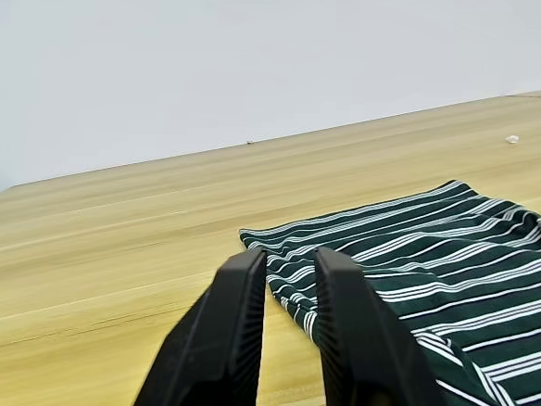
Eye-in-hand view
- Please compare the spot at <465, 69> and the spot at <56, 197> and say which is nearer to the camera.
- The spot at <56, 197>
- Please compare the spot at <300, 164> and the spot at <215, 60> and say which is nearer to the camera.
- The spot at <300, 164>
- Please compare the spot at <186, 16> and the spot at <401, 66> and say which is nearer to the camera.
- The spot at <186, 16>
- How much is the distance from the spot at <401, 66> to the spot at <465, 69>, in m? No need to be exact.
- ~0.19 m
- From where this photo was taken, how far away is the spot at <243, 10>, in m? No need to be exact.
- ~0.63 m
- Find the real distance, not the image one, between the spot at <215, 60> and the spot at <56, 197>. (in m) No need to be exact.
- ~0.44 m
